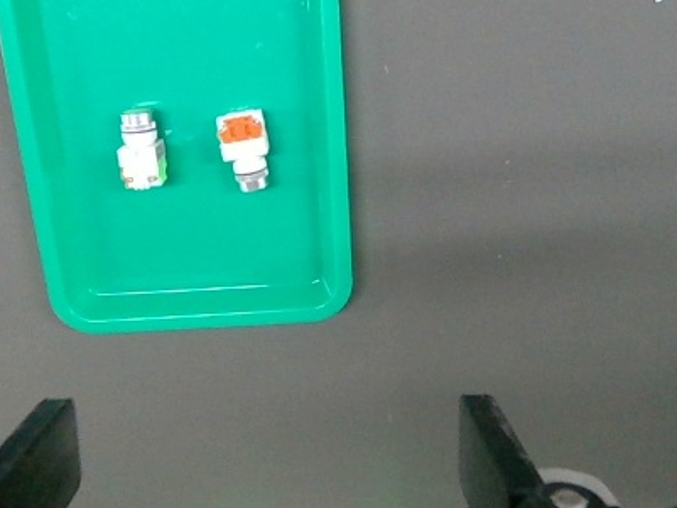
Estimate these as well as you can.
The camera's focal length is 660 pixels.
Along where the gripper points, the separation between its tips and the green tray at (x=196, y=24) is 37.9 centimetres.
The left/right displacement of the green tray at (x=196, y=24) relative to the tool tip is 8.4 centimetres to the left.
From the wrist cam's viewpoint, getting the tool on the green tray at (x=196, y=24) means going up.
